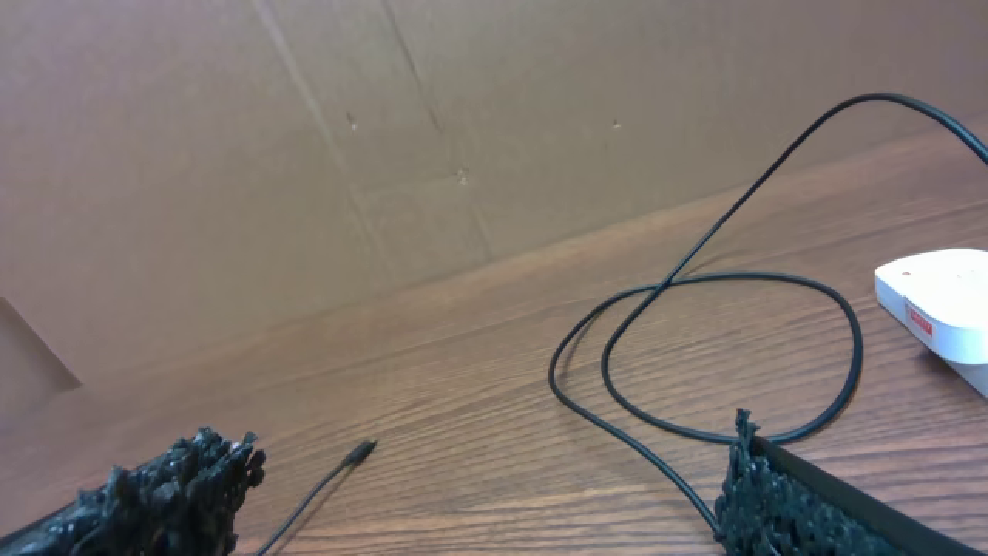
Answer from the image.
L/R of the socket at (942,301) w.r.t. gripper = right
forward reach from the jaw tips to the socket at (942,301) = 16 centimeters
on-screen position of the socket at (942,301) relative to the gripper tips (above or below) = above
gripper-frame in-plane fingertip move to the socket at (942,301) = right 24 centimeters, down 5 centimeters
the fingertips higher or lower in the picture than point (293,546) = higher
